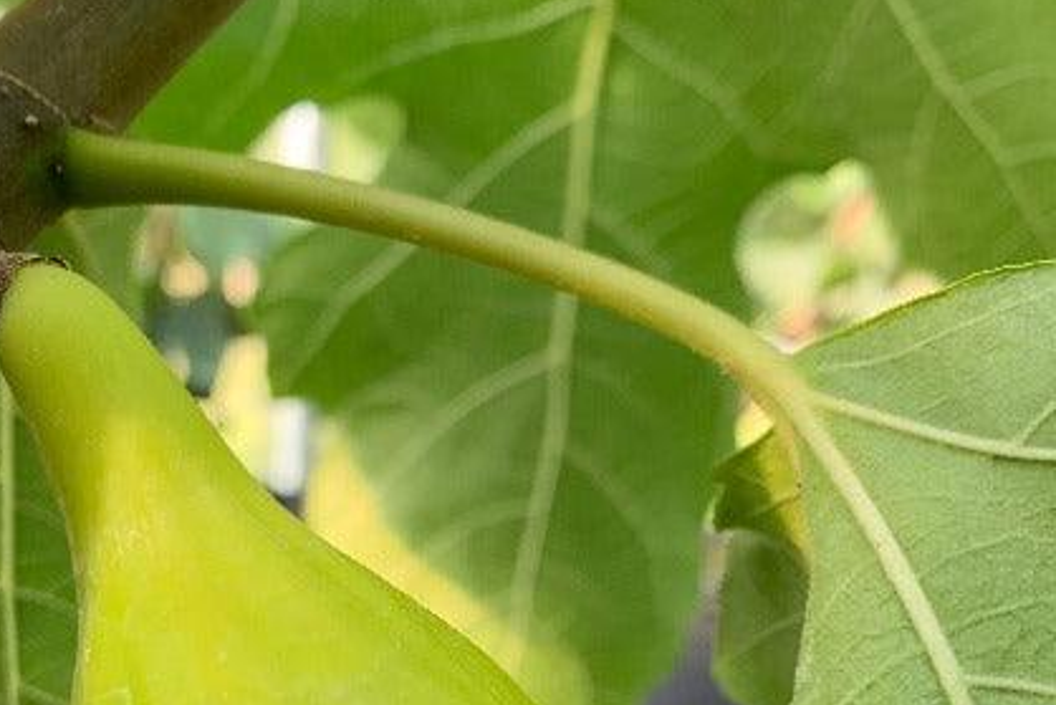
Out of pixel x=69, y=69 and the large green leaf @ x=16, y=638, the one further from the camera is the large green leaf @ x=16, y=638.
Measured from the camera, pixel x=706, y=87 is 0.291 metres away.
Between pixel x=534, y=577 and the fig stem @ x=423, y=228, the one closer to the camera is the fig stem @ x=423, y=228.
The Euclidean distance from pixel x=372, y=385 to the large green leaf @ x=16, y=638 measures 0.049 metres.
